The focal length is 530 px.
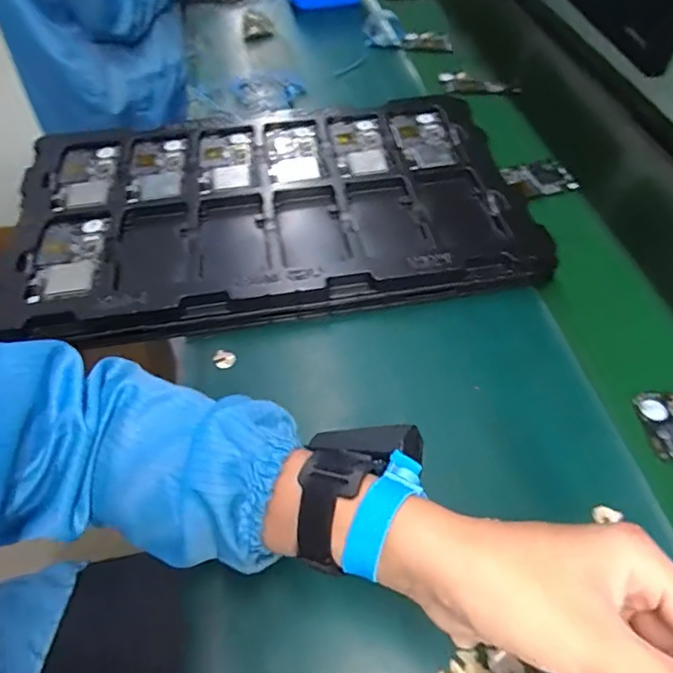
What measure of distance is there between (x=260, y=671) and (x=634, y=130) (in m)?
0.836

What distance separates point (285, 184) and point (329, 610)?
0.447 meters

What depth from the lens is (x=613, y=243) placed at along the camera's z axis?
568 mm

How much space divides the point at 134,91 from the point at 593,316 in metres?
0.929

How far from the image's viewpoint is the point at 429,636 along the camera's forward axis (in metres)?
0.349

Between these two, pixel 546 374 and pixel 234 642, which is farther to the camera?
pixel 546 374

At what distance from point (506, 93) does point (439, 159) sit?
10.64 inches

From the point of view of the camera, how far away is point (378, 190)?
2.026 ft

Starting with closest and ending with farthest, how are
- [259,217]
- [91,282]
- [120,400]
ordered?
[120,400] < [91,282] < [259,217]

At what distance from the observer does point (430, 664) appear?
0.341 m

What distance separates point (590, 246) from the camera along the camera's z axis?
22.90 inches

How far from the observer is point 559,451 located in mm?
451

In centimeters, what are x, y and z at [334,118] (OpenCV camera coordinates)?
(-0.3, -28.8, 69.3)

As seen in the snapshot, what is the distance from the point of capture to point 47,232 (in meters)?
0.555

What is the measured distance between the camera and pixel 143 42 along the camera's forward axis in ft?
3.296

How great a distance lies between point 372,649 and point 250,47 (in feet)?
2.968

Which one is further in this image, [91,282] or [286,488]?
[91,282]

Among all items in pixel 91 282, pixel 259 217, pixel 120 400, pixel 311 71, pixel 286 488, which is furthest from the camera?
pixel 311 71

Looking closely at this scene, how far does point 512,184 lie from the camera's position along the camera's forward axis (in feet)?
2.171

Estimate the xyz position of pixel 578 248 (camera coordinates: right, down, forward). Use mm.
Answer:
(271, -99, 587)

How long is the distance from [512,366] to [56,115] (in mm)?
1168

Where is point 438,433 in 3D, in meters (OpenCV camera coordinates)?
(0.091, 0.087, 0.470)

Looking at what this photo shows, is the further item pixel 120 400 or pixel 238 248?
pixel 238 248
